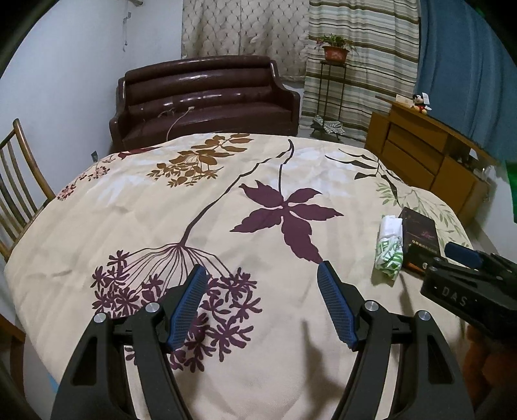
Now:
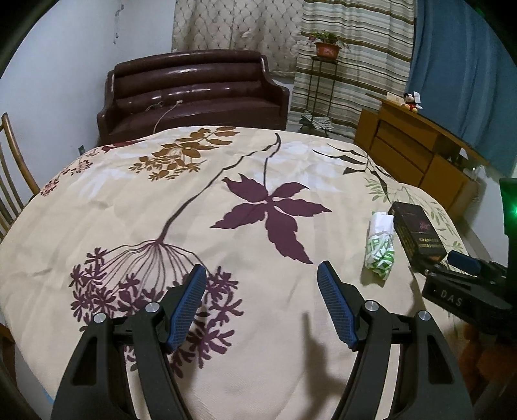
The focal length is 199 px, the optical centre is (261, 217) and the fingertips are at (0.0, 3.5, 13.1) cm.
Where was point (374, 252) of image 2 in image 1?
[384, 254]
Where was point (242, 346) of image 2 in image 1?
[259, 341]
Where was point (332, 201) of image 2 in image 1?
[343, 206]
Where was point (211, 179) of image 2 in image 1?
[228, 185]
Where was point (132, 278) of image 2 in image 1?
[155, 279]
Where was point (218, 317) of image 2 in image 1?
[238, 314]
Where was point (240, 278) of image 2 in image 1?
[259, 279]
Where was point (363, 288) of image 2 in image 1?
[372, 288]
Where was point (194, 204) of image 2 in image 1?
[213, 209]
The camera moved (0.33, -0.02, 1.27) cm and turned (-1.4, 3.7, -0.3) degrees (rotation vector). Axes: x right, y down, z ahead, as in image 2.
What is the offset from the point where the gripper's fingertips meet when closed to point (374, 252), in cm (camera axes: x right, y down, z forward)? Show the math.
In image 1: (384, 254)
Lens distortion: too large to triangulate
Depth ≈ 15.0 cm
Right of the camera ≈ 9.8 cm
Down from the camera ≈ 3.1 cm
From the fingertips = (right, down, depth) − fingertips = (9.8, 3.1, 15.0) − (0.0, 3.5, 13.1) = (9.8, -0.4, 1.9) cm
Would closing now pinch that exact spot? no
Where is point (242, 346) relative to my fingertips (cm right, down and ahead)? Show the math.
In image 1: (259, 341)
Lens distortion: too large to triangulate
Depth ≈ 11.2 cm
Right of the camera ≈ -1.3 cm
Down from the camera ≈ 8.7 cm
From the fingertips = (right, down, depth) − fingertips = (-1.3, 8.7, 11.2) − (0.0, 3.5, 13.1) = (-1.3, 5.2, -1.9) cm
Would closing now pinch that exact spot? no
